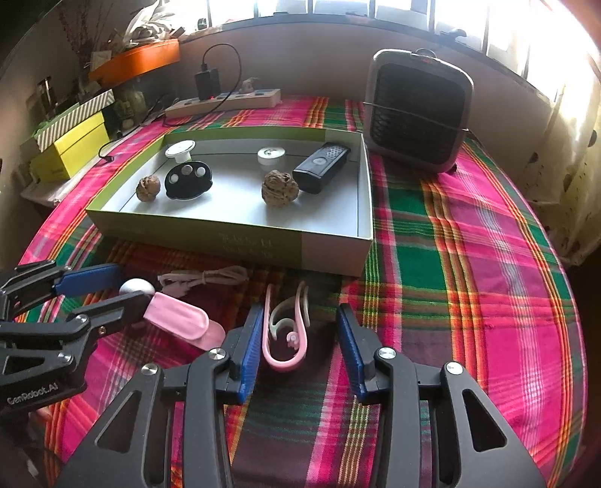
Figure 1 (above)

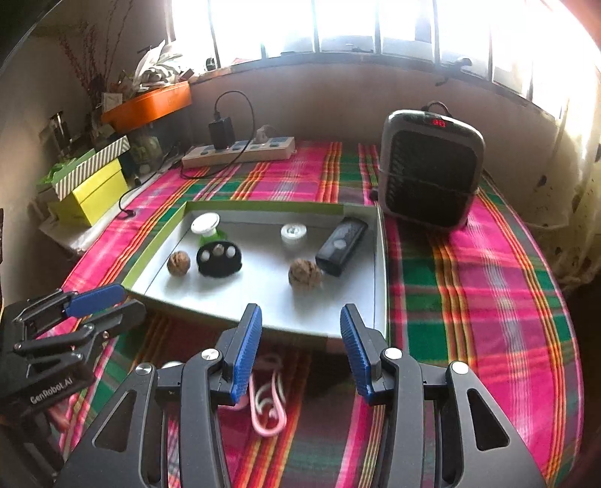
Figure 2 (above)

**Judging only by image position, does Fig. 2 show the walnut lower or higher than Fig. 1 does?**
Lower.

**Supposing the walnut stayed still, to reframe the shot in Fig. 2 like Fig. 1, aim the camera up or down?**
Down.

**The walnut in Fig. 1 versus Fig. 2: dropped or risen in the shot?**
Risen.

